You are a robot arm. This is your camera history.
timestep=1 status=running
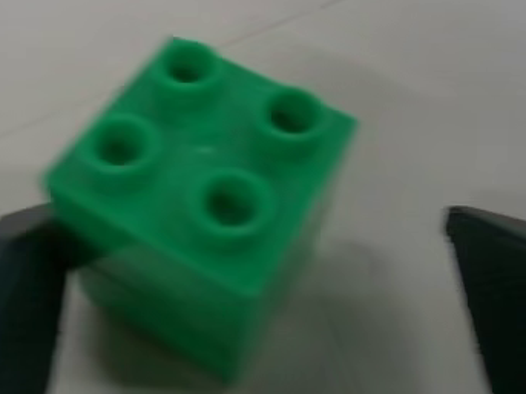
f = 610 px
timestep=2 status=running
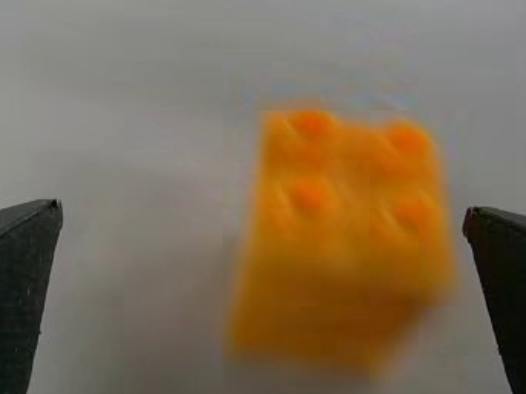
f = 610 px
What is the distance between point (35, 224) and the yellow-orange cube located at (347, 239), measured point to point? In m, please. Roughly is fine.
About 0.05 meters.
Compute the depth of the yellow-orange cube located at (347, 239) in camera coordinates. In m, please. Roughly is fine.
About 0.10 meters.
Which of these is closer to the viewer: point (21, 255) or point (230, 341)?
Point (21, 255).
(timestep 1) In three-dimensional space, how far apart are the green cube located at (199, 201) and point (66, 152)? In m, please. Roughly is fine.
About 0.02 meters.
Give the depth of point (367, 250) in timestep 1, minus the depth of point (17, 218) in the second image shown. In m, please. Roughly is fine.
0.03 meters.
